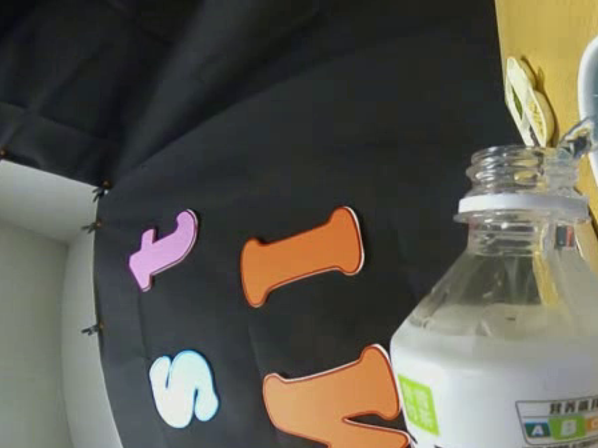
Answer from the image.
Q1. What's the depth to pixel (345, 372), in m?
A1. Around 0.789 m.

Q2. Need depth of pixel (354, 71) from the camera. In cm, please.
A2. 110.6 cm or so.

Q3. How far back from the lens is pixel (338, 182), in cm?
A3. It's 98.4 cm away.

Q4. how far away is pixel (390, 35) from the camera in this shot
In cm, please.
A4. The depth is 110.7 cm.

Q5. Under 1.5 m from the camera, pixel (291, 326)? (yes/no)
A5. yes

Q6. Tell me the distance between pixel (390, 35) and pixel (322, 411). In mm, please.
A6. I get 1069 mm.

